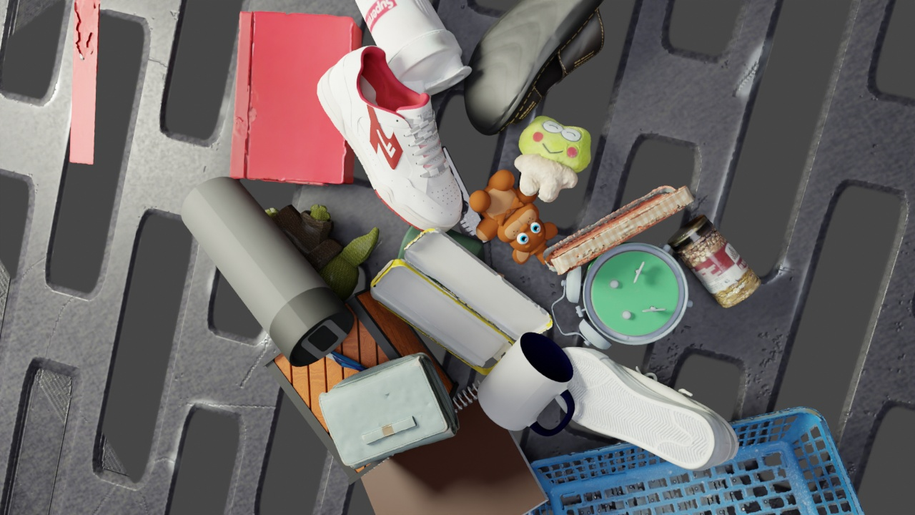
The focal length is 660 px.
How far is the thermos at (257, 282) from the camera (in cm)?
73.8
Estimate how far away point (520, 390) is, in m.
0.764
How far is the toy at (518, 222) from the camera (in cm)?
82.1
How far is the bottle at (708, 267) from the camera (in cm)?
79.8
